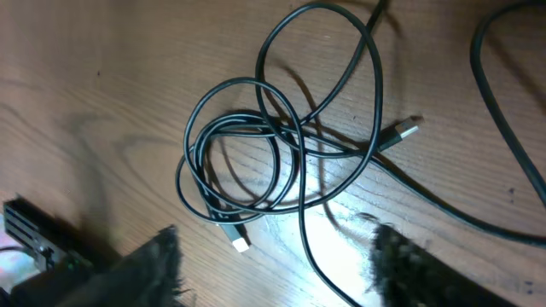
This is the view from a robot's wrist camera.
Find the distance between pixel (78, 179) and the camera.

14.9 in.

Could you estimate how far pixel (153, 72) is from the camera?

11.2 in.

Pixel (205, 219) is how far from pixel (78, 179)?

8.9 in.

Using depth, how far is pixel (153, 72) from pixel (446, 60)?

10.2 in.

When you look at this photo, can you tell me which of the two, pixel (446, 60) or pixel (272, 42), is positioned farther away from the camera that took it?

Pixel (272, 42).

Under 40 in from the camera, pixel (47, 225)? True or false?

True.

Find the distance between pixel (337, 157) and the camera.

8.5 in.

